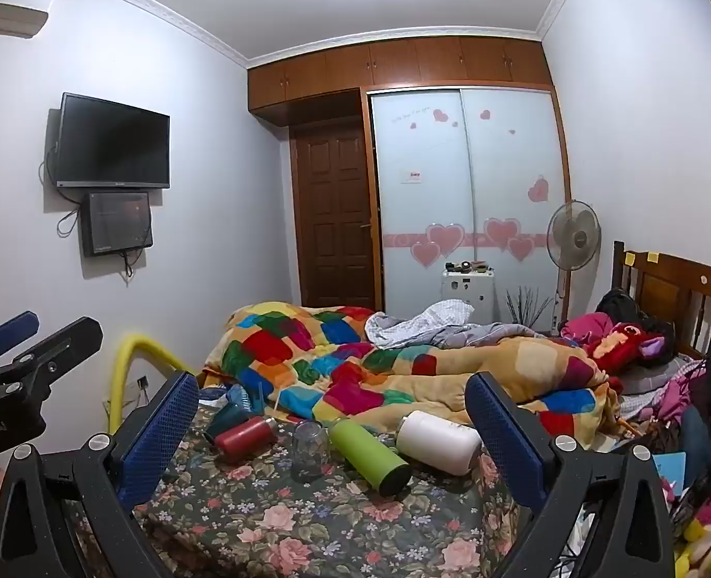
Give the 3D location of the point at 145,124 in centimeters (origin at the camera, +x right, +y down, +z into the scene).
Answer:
(-110.2, -88.9, 125.9)

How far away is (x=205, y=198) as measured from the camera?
1946 millimetres

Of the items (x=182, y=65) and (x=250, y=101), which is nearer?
(x=182, y=65)

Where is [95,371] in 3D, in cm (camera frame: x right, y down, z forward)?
(-119.6, 39.5, 107.5)

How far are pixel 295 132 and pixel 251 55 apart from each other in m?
0.996

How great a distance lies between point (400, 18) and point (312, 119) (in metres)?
1.399

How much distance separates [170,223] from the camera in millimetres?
1626

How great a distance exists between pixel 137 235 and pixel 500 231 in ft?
7.723

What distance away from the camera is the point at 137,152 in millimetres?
1234

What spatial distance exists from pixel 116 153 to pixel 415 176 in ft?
6.529

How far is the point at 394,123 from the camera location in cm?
222.0

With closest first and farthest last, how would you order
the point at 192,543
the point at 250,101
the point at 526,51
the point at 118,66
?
the point at 192,543 < the point at 118,66 < the point at 526,51 < the point at 250,101

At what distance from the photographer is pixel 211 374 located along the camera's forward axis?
109.0cm

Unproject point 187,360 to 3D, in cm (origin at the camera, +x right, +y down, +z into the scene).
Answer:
(-104.5, 45.5, 176.4)

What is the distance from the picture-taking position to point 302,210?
10.406 feet

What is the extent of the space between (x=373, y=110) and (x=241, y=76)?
1.232 meters

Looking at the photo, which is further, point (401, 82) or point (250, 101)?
point (250, 101)

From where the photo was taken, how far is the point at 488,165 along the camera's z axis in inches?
83.15

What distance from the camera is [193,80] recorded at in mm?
1648

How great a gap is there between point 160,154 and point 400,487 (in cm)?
183.0

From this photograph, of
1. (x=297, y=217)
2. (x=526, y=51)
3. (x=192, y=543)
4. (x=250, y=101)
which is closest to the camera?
(x=192, y=543)

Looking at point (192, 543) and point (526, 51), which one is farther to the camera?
point (526, 51)

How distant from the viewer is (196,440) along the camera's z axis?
0.652 m
